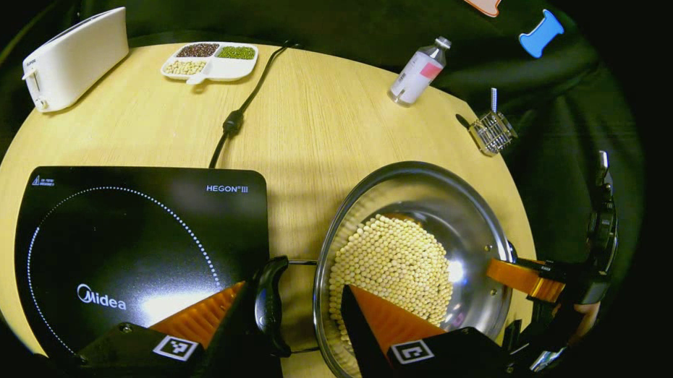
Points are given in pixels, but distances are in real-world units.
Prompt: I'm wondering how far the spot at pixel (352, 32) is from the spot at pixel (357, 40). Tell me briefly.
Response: Somewhere around 2.7 centimetres.

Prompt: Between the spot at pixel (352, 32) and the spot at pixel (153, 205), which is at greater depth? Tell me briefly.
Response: I'd go with the spot at pixel (352, 32).

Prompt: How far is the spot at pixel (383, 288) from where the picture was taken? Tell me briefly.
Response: 21.6 centimetres from the camera.

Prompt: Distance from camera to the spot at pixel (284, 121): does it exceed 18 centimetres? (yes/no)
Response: yes

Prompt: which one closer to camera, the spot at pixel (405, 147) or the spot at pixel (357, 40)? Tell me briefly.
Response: The nearer one is the spot at pixel (405, 147).

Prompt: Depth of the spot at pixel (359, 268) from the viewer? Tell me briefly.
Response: About 21.6 centimetres.

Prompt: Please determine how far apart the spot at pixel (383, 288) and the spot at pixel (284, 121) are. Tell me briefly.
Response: Estimated: 26.6 centimetres.

